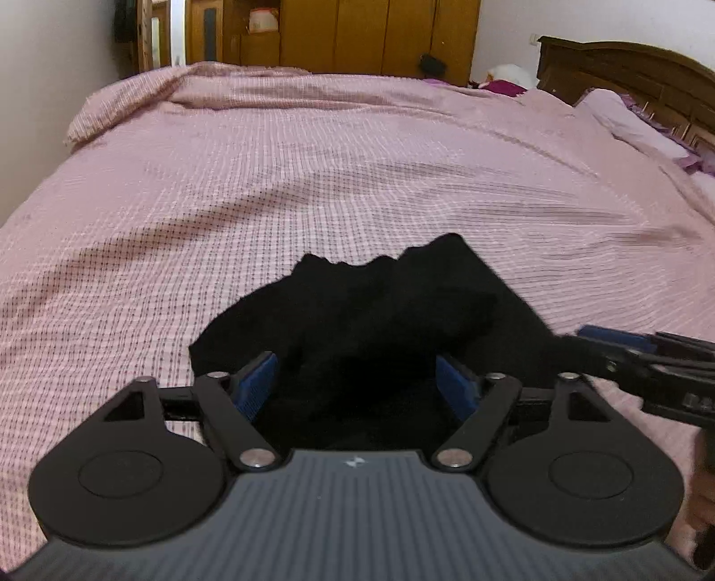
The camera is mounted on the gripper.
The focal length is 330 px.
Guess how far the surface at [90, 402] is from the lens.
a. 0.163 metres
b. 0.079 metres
a
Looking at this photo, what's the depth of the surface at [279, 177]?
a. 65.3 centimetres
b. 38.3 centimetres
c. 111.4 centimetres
b
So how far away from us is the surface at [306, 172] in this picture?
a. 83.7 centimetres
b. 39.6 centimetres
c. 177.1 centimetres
b
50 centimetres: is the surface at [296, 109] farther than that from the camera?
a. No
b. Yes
b
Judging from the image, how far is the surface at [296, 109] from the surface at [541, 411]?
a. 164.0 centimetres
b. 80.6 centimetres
b
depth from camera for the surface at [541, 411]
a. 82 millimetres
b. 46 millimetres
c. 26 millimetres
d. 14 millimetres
a
